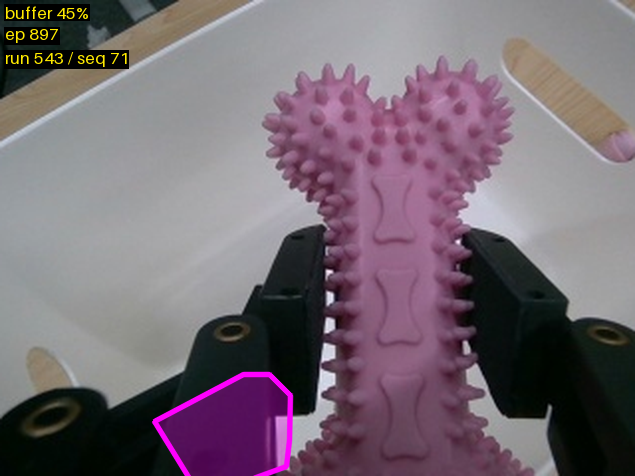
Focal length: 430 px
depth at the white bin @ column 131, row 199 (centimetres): 21
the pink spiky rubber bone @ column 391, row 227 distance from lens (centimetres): 8
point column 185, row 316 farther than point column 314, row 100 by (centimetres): 18
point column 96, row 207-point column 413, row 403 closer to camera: point column 413, row 403
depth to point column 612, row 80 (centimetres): 17
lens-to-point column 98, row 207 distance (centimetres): 20
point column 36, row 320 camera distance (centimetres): 18
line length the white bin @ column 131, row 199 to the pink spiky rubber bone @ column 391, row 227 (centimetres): 16
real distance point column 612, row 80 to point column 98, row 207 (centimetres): 23
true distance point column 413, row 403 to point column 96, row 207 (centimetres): 17
